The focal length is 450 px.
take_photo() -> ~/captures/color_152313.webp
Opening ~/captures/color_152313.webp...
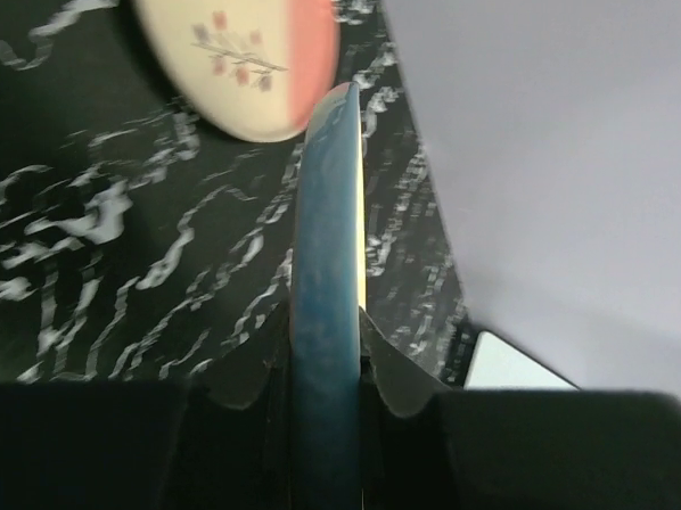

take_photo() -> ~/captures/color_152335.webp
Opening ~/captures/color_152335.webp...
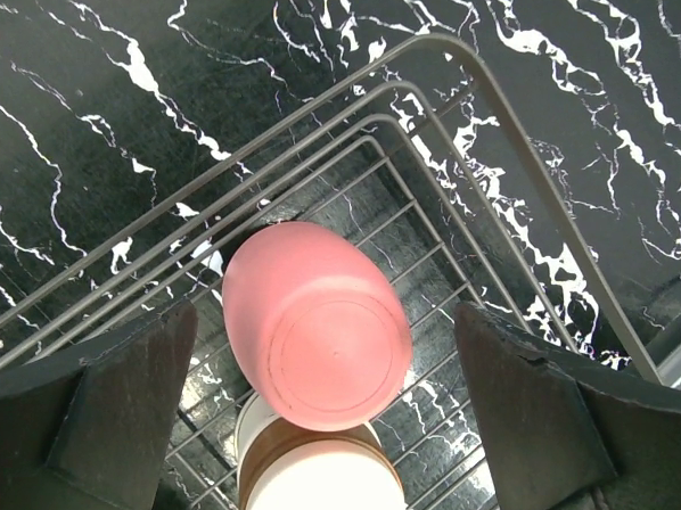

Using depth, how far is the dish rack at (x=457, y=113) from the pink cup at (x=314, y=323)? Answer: About 20.1 cm
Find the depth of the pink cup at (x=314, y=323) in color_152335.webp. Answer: About 13.8 cm
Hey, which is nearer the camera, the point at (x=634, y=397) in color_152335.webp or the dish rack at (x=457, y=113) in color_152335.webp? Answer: The point at (x=634, y=397) in color_152335.webp
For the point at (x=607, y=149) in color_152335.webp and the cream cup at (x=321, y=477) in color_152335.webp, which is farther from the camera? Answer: The point at (x=607, y=149) in color_152335.webp
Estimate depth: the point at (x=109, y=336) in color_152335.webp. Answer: About 10.5 cm
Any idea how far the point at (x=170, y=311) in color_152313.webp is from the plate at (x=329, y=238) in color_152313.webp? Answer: About 23.6 cm
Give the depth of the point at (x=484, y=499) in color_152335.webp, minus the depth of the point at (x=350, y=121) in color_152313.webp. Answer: 19.0 cm
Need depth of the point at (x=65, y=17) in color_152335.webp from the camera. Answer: About 23.1 cm
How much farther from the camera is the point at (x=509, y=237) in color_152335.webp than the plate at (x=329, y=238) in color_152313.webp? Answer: 16.5 cm
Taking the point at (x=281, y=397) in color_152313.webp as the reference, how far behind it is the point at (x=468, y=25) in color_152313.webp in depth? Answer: About 40.7 cm
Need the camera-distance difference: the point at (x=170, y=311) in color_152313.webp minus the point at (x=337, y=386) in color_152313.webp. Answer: About 21.2 cm
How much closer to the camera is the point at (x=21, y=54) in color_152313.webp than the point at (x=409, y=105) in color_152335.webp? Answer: 5.9 cm
